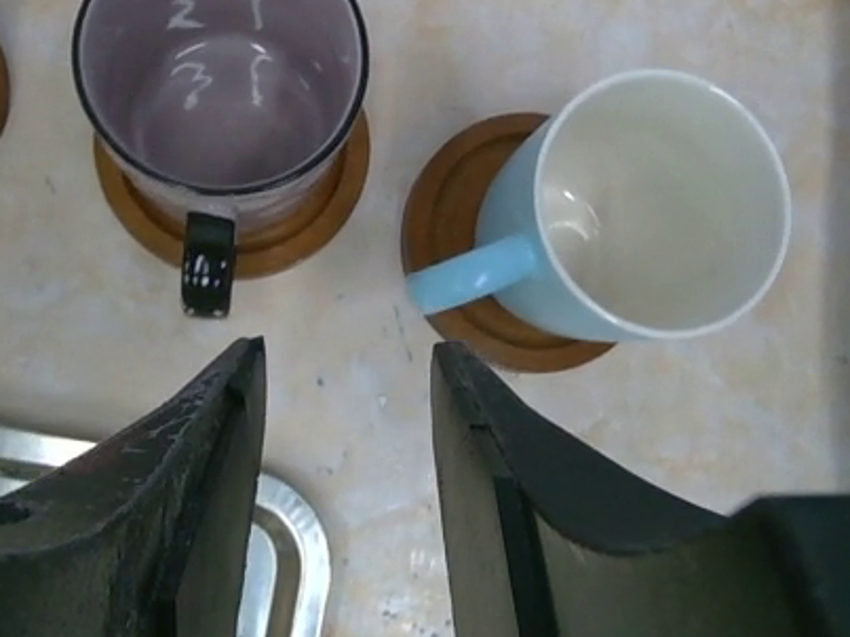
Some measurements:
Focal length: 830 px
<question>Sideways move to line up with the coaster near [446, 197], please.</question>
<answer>0.036 meters to the right</answer>
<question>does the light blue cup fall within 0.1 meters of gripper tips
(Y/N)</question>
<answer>N</answer>
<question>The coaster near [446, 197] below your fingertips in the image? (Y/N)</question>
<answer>N</answer>
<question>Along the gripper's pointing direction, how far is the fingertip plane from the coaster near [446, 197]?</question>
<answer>0.154 meters</answer>
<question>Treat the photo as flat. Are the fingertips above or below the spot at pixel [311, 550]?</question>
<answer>above</answer>
